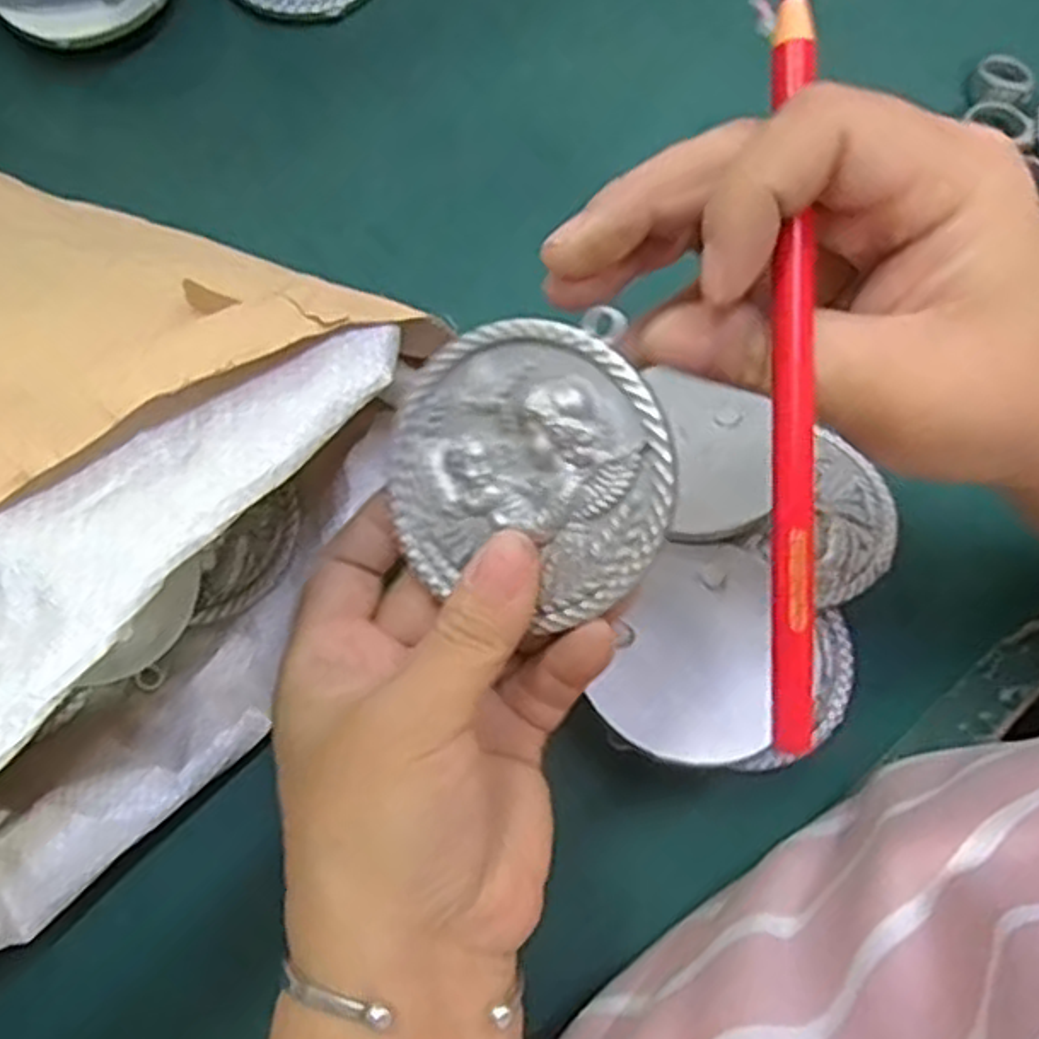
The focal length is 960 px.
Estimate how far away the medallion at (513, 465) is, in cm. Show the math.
Edge pixels: (538, 318), (538, 635)
True size ≈ 7.7 cm
Size in the image = 635 − 318 = 317 px
Distance = focal length × true size ÷ size in the image = 960 × 7.7 ÷ 317 = 23.3 cm
